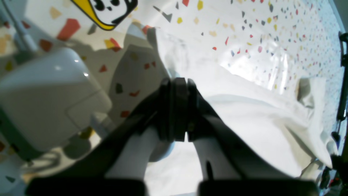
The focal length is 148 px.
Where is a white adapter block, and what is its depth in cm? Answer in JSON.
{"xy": [46, 100], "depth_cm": 9.4}
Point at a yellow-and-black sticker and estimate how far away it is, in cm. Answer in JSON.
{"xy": [108, 10], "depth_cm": 13.4}
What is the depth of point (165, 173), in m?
0.179
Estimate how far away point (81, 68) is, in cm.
10.3
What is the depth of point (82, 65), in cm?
10.5
